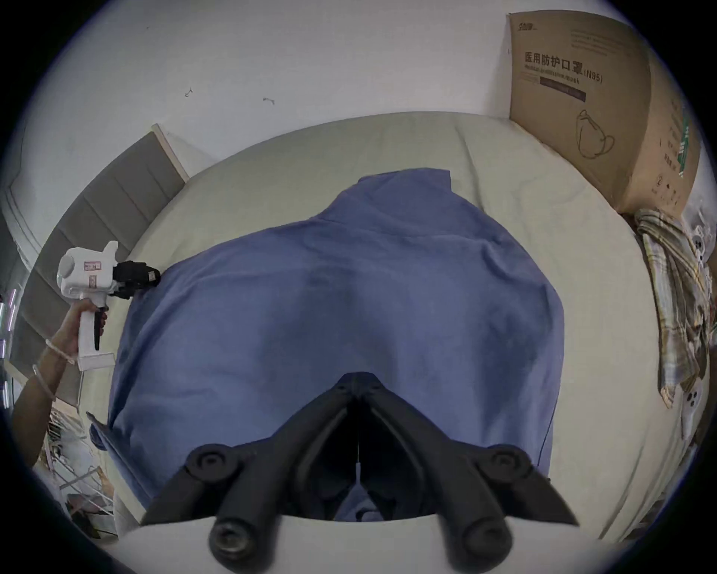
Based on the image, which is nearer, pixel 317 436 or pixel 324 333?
pixel 317 436

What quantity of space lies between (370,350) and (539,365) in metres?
0.143

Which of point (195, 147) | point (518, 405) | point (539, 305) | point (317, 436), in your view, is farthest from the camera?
point (195, 147)

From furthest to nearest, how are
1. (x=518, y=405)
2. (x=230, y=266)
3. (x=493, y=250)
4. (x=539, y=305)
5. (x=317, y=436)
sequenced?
(x=230, y=266) → (x=493, y=250) → (x=539, y=305) → (x=518, y=405) → (x=317, y=436)

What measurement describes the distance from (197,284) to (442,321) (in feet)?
0.963

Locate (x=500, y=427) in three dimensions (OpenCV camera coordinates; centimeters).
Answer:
(10.5, 10.3, 11.0)

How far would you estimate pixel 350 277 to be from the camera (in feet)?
0.644

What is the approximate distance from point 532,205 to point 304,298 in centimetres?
32.6

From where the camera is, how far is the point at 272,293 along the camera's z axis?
20.8 centimetres

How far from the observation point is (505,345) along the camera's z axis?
0.465 ft

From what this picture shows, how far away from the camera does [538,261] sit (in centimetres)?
17.4

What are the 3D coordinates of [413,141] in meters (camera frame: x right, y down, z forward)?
(0.121, -0.318, 0.382)

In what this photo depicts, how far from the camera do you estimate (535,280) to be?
15.3 cm

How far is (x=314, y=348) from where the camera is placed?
0.563ft

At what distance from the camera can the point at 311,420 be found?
6.7cm

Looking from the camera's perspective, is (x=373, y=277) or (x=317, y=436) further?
(x=373, y=277)

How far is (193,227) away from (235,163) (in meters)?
0.373

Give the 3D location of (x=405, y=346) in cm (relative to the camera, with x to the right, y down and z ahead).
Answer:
(3.7, 4.6, 15.8)

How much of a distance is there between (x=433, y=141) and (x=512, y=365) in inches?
17.65

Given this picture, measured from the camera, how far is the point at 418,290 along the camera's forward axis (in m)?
0.180

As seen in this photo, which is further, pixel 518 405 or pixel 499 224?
pixel 499 224

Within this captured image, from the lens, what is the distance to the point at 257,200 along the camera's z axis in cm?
34.5

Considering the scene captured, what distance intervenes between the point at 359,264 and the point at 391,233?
5.1cm
